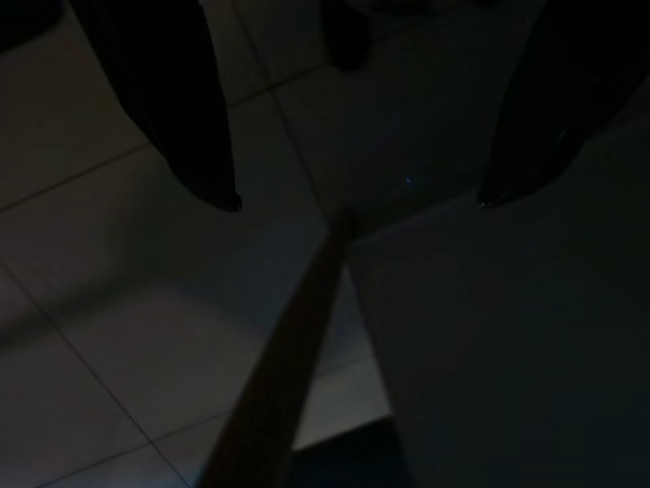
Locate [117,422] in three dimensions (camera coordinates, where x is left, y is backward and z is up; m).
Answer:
(0.460, -0.885, -0.379)

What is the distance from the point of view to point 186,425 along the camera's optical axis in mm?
868

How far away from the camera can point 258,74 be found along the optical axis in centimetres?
63.6

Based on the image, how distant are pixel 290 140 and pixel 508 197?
0.61 meters

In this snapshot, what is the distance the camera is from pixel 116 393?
0.85 metres

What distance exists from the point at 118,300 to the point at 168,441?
1.171 ft

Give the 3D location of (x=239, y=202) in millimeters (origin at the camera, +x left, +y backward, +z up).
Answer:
(23, -109, 13)

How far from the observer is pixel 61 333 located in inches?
32.05

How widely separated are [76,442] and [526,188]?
110.6cm

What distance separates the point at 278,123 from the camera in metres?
0.67

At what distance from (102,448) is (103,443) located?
0.02 m

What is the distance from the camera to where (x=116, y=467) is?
0.94 meters

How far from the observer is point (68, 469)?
3.043ft

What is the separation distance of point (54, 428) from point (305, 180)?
2.608 ft

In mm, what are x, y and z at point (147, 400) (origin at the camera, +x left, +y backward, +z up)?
(379, -855, -318)

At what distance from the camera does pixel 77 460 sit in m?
0.92

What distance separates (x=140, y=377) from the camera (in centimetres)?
84.0
